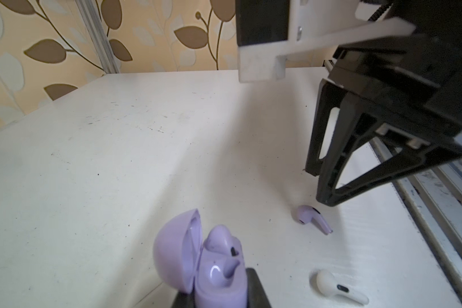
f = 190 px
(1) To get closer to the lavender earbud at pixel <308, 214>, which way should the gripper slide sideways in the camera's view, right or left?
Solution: Right
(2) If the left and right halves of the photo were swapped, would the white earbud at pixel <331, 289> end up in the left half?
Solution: Yes
